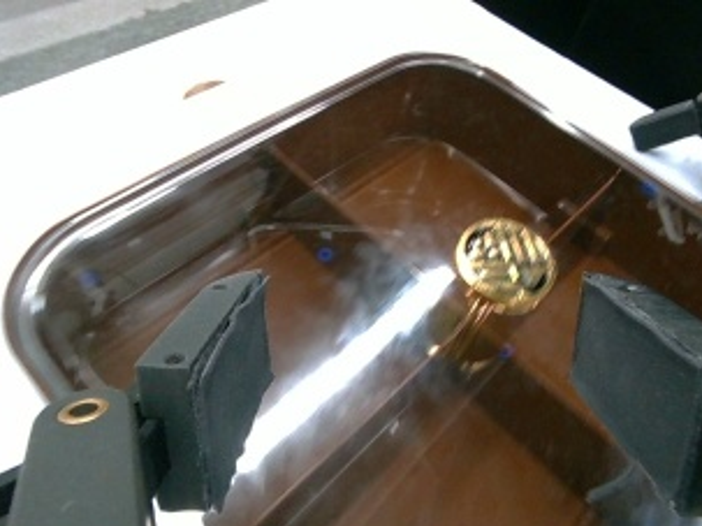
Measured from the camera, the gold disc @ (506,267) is 16.1 cm away.
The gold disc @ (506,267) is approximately 3.4 cm in width.
